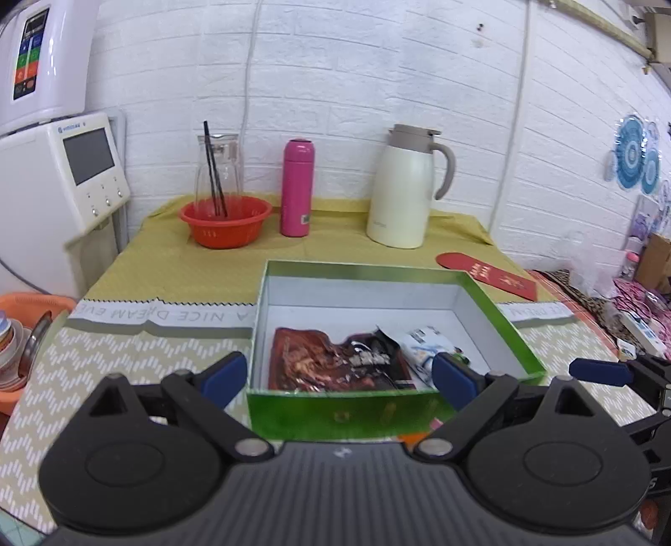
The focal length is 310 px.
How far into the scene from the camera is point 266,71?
0.556 meters

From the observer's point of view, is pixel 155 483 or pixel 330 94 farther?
pixel 330 94

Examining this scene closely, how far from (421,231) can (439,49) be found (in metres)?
0.451

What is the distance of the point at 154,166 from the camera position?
606 mm

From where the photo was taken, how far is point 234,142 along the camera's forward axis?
51.9 cm

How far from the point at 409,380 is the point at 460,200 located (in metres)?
0.612

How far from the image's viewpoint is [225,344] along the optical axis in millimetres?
343

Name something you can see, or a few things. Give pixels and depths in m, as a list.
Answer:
- red basket (226, 225): 0.514 m
- cream thermos jug (403, 189): 0.613 m
- green box (348, 414): 0.229 m
- red envelope (489, 273): 0.598 m
- white snack packet (424, 343): 0.343 m
- pink bottle (297, 188): 0.607 m

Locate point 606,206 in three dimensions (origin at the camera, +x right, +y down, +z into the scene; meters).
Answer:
(1.035, -0.261, 0.840)

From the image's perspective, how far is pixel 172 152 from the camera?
0.602 m

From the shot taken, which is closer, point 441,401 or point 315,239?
point 441,401

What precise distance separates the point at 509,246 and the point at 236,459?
986mm

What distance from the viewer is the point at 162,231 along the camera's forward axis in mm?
596

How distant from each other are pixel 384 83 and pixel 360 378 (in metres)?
0.616

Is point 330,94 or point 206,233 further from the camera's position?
point 330,94

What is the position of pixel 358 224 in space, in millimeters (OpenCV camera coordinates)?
(55, -115, 735)

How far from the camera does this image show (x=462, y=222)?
767mm

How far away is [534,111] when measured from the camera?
656mm
